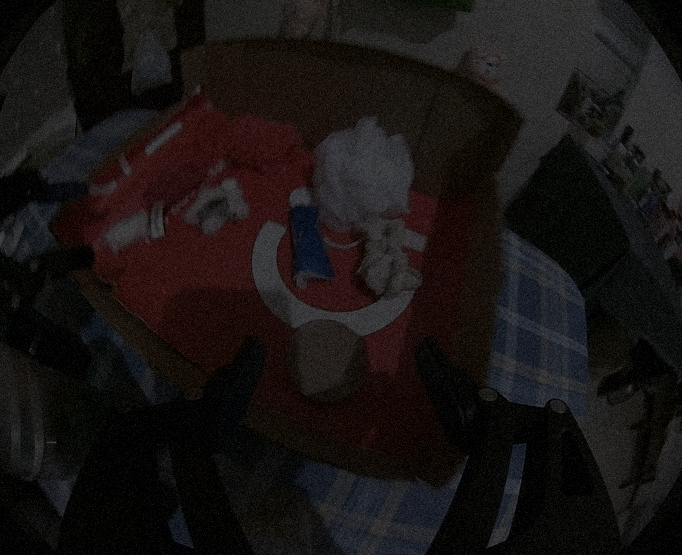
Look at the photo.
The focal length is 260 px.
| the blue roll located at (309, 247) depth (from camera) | 195 mm. |
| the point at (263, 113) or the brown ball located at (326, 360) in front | The brown ball located at (326, 360). |
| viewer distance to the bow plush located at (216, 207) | 207 mm. |
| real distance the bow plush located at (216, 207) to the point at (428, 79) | 218 mm. |
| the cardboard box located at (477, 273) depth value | 159 mm. |
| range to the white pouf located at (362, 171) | 198 mm. |
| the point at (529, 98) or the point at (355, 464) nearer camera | The point at (355, 464). |
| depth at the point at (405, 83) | 187 mm. |
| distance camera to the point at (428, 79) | 176 mm. |
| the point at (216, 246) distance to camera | 205 mm. |
